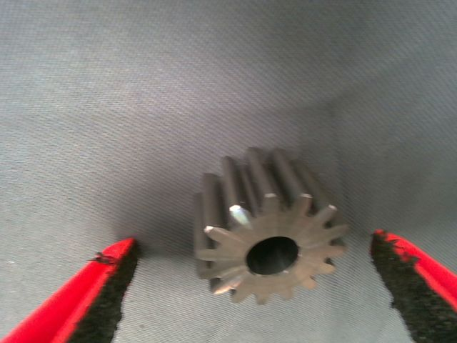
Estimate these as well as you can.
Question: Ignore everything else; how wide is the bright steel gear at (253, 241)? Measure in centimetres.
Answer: ~4.3 centimetres

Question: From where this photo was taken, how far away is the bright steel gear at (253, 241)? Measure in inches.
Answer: ~3.0 inches

